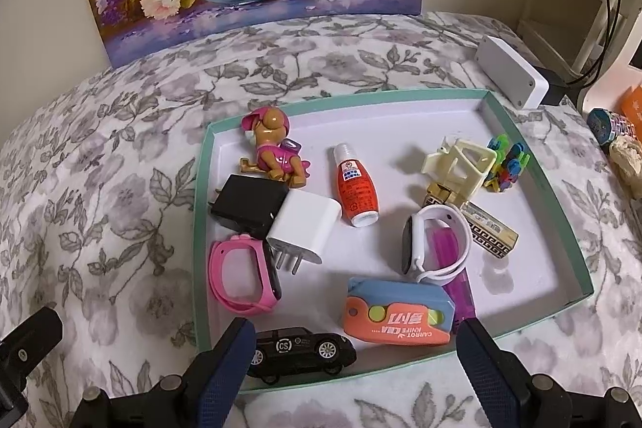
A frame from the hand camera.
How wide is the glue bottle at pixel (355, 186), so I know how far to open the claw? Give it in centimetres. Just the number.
2.8
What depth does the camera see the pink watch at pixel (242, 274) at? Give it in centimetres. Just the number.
21.9
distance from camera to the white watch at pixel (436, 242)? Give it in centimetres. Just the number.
22.6
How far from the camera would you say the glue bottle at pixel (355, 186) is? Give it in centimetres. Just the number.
22.6
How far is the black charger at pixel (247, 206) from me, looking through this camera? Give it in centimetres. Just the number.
21.0
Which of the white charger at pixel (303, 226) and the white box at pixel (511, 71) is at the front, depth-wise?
white charger
